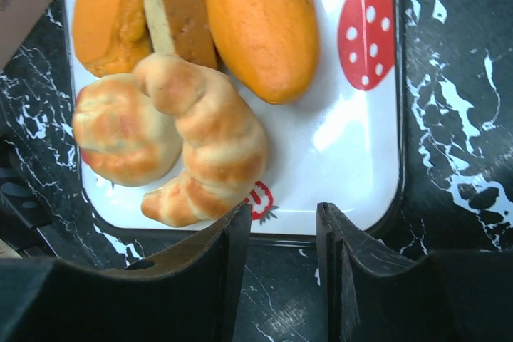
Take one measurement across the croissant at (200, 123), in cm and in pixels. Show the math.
Physical size: about 9.4 cm
Opposite edges: (196, 66), (207, 219)
Apparent size = sqrt((207 - 196)^2 + (219 - 66)^2) = 153 px
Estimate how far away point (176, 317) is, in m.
0.06
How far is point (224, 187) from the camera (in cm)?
18.1
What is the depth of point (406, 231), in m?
0.20
